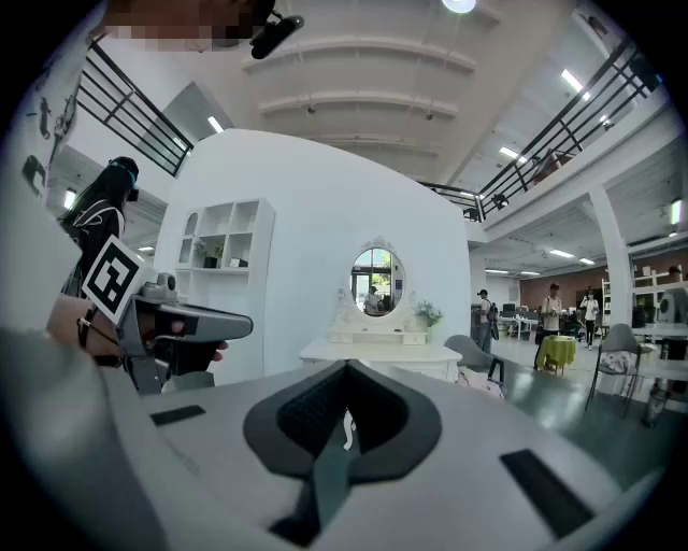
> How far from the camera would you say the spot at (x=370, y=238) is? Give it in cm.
124
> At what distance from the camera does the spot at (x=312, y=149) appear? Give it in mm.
1334
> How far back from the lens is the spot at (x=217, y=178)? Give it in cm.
131
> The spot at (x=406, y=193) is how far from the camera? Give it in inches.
50
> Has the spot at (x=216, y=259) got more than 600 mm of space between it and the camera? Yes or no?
yes
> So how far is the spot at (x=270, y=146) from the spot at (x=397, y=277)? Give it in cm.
184
